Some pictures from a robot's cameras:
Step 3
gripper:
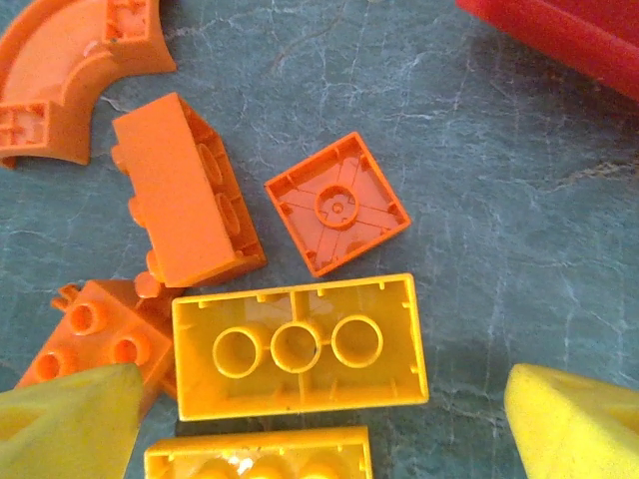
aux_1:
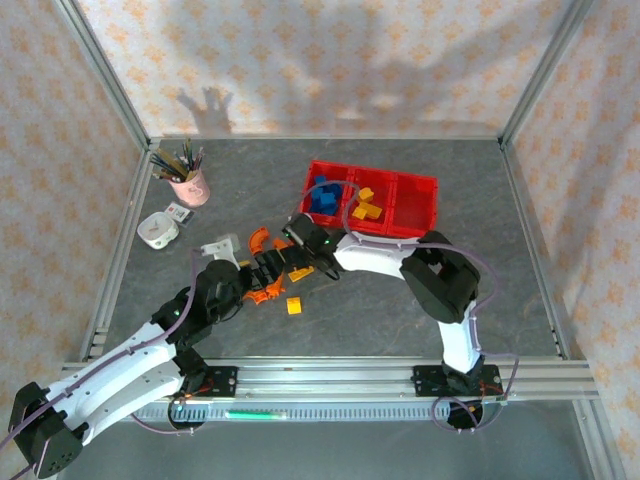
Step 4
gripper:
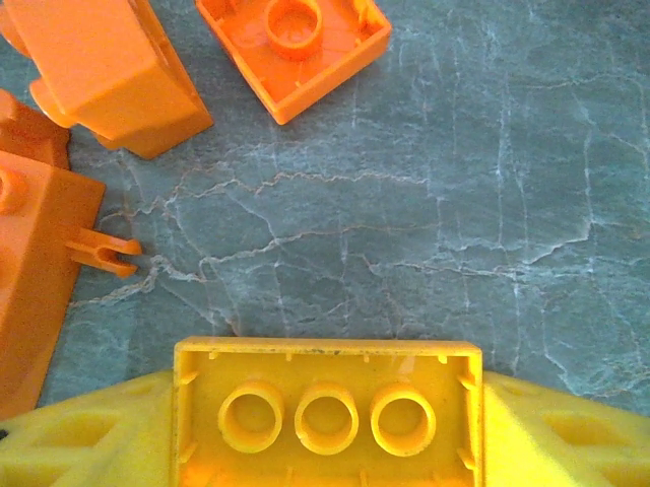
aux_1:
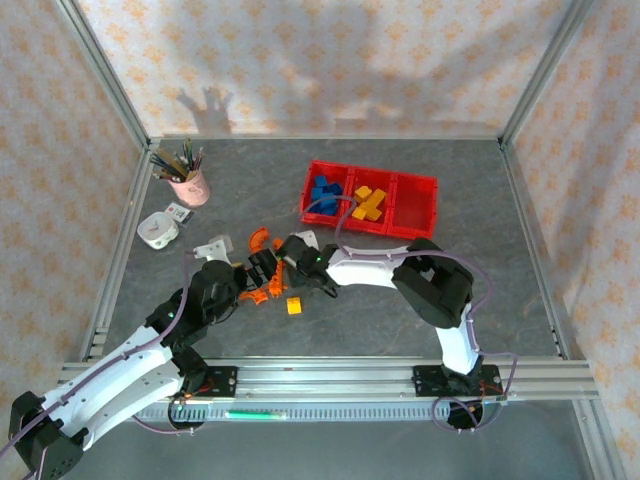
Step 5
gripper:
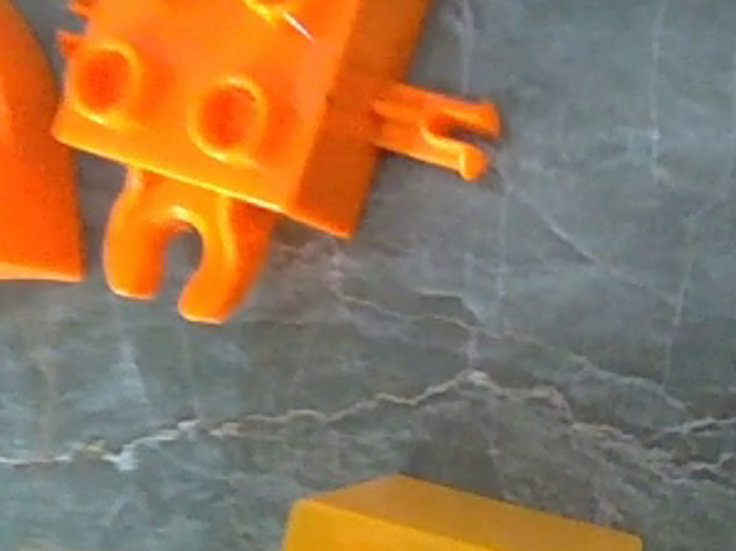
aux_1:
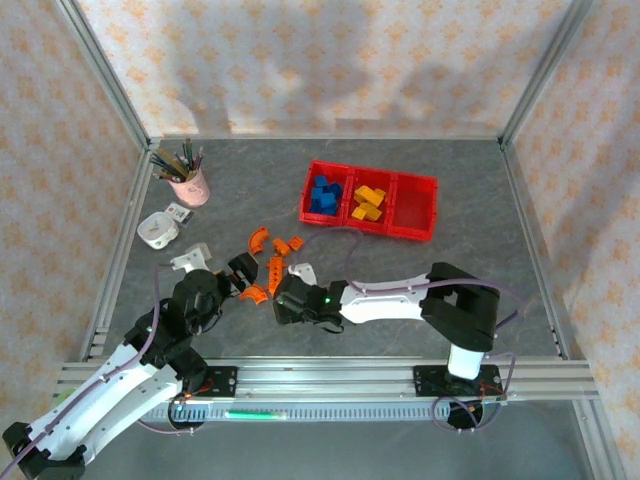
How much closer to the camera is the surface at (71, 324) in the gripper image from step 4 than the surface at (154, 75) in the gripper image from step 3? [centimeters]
4.1cm
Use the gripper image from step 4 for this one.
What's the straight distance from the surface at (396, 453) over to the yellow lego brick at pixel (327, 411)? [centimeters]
~1.6cm
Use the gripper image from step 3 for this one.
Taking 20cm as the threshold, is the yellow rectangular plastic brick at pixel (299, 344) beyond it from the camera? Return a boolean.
false
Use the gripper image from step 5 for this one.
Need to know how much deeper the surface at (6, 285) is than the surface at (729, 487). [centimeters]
~3.7cm
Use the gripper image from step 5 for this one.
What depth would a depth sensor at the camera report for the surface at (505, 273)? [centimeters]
~11.6cm
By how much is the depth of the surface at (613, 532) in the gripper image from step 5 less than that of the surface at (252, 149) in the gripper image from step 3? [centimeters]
2.5cm
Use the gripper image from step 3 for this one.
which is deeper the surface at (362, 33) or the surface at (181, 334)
the surface at (362, 33)
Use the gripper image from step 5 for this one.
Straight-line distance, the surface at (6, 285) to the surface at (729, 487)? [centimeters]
~10.1cm
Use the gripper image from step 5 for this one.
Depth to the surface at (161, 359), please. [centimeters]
~13.1cm
